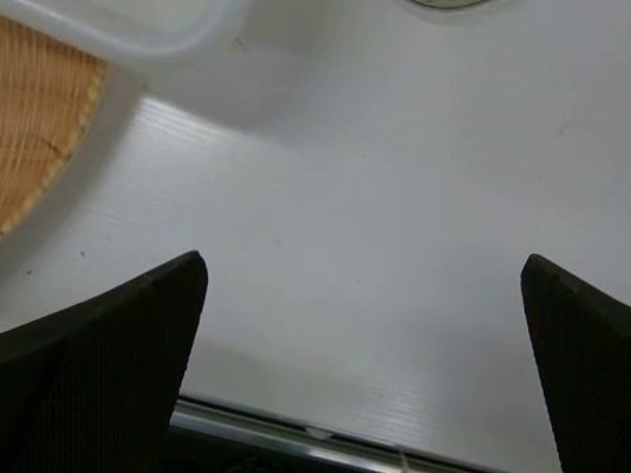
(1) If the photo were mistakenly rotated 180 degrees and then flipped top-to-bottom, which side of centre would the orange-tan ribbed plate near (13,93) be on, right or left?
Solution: right
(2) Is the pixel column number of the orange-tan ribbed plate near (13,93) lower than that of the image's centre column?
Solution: yes
